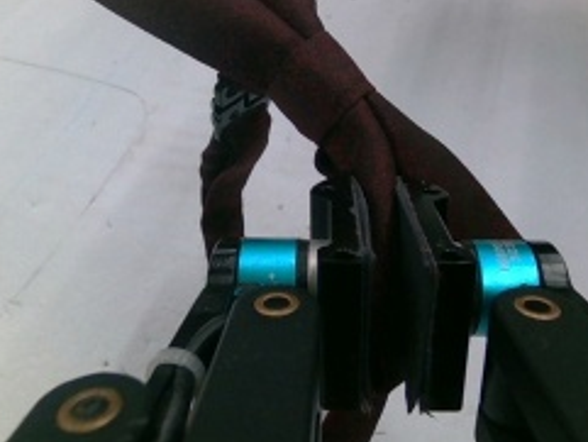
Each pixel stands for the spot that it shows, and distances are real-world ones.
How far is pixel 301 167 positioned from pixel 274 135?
0.083 feet

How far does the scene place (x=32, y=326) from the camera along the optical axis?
0.679 feet

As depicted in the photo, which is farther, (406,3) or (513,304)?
(406,3)

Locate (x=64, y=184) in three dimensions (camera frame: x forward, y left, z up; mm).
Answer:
(247, 105, 17)

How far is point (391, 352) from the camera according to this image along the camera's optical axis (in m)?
0.094

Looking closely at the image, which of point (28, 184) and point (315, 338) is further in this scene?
point (28, 184)

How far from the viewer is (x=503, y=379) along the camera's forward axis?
0.071m

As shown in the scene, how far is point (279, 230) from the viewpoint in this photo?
23.2 cm

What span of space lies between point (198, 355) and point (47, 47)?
0.969 feet

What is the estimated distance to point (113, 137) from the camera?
26.5 cm

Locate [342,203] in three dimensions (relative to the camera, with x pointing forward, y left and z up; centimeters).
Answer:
(9.2, -0.9, 0.3)

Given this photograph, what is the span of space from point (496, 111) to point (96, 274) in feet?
0.703

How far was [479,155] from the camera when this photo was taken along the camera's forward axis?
26.0 cm

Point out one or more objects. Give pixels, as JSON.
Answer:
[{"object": "bow tie", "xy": [294, 50]}]

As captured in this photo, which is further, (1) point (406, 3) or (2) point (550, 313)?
(1) point (406, 3)

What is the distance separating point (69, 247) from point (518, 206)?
0.199 m

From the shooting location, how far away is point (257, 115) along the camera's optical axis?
0.443 ft

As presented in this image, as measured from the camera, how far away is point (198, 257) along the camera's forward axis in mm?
224
